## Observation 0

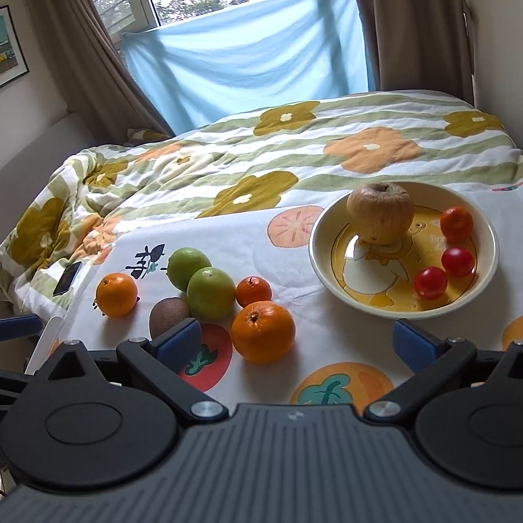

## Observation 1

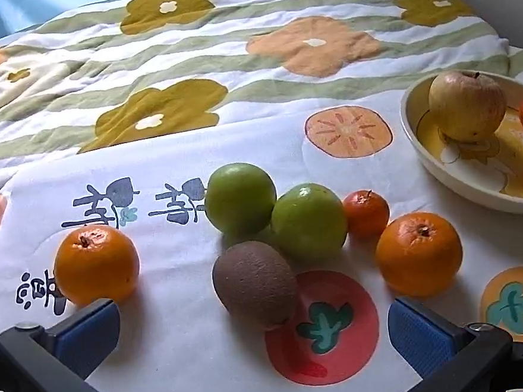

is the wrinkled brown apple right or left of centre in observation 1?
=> right
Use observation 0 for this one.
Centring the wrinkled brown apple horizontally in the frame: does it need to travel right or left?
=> left
